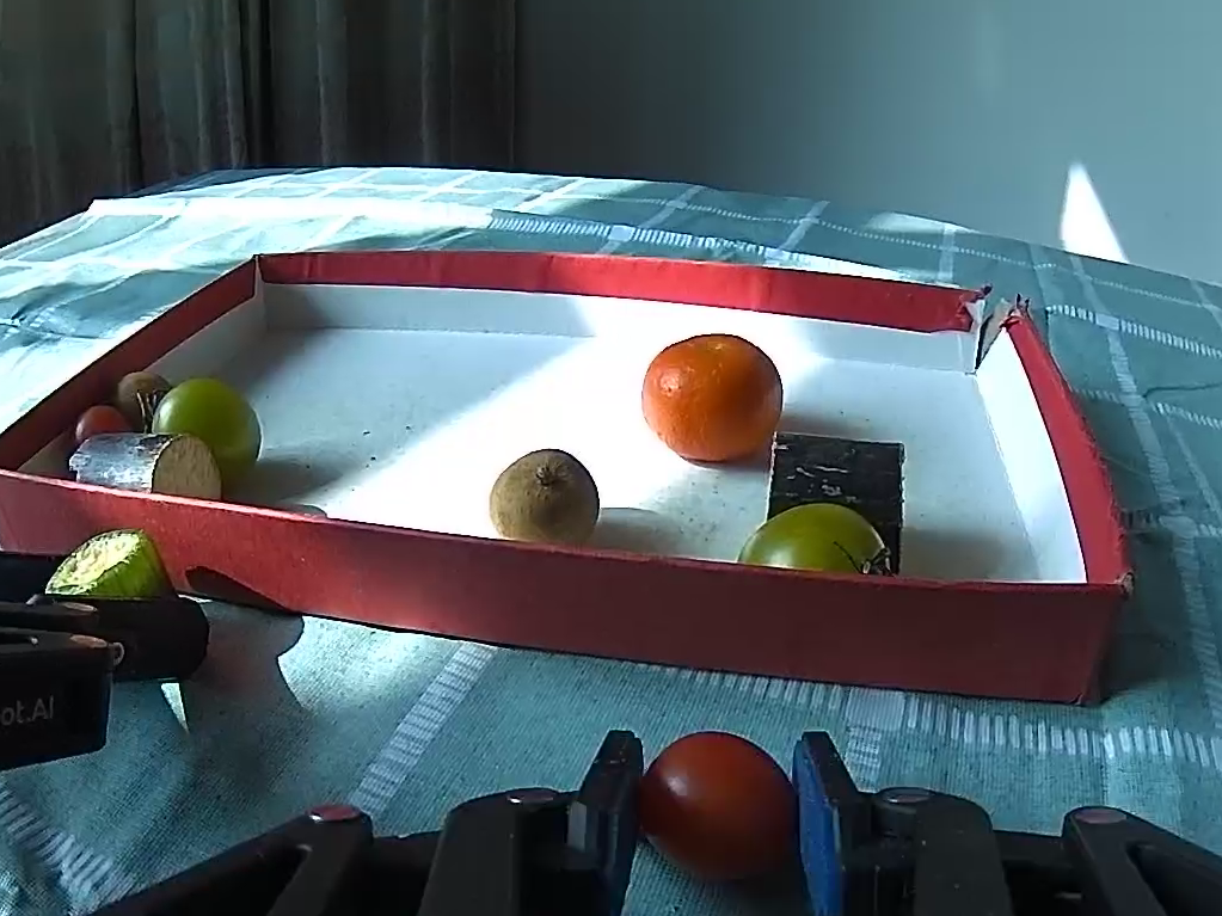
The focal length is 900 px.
Operator: Does `assert z(the kiwi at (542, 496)) <= z(the small red tomato at (714, 803))` pass, with z the distance along the camera's optical axis?
Robot: no
Operator: Would the lens need a longer focus distance for the kiwi than for the small red tomato at (714, 803)?
Robot: yes
